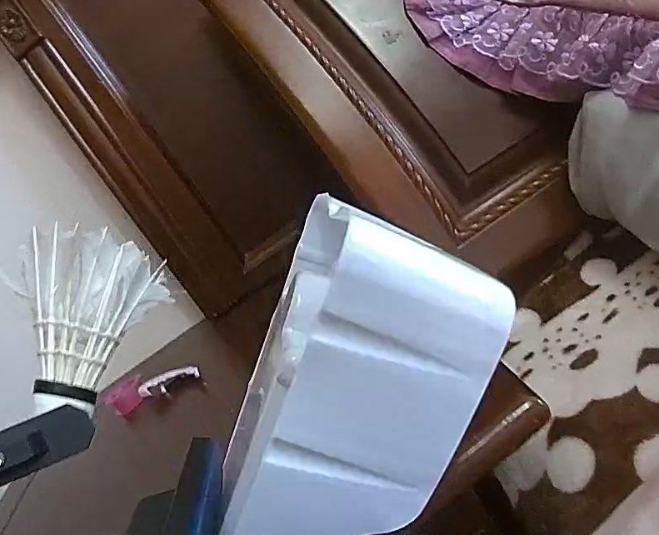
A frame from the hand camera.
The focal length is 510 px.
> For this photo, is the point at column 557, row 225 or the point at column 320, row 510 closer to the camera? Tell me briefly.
Looks like the point at column 320, row 510.
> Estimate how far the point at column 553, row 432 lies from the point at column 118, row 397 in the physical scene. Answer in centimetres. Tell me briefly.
That's roughly 36.9 cm.
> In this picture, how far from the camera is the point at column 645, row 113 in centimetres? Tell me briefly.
24.9 cm or so.
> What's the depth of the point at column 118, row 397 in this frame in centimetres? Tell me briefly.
Around 43.5 cm.
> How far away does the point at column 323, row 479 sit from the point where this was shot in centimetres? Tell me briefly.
8.1 cm from the camera.
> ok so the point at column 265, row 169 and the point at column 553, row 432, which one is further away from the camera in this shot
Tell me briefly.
My answer is the point at column 265, row 169.
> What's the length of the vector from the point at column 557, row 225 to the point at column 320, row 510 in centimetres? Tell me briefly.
Approximately 32.2 cm.
